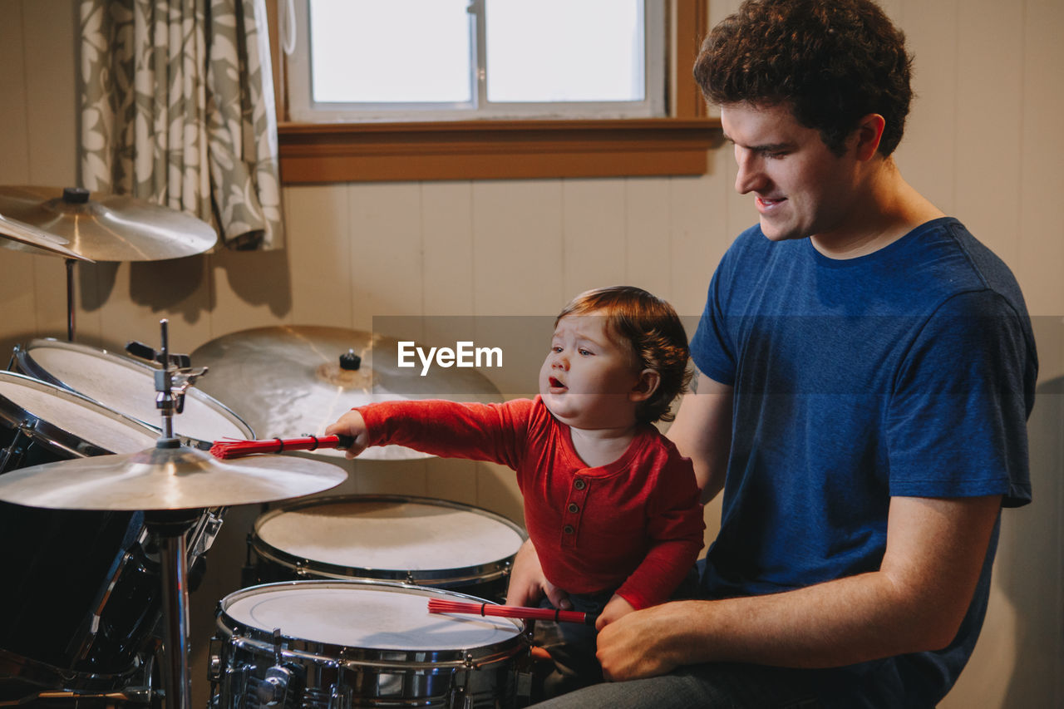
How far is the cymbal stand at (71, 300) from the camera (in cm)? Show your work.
Opposite edges: (70, 258), (70, 342)
Real span ≈ 15.1 cm
Apparent span = 342 - 258 = 84 px
Focal length ≈ 880 px
Distance = focal length * real span / apparent span = 880 * 15.1 / 84 = 158.2 cm
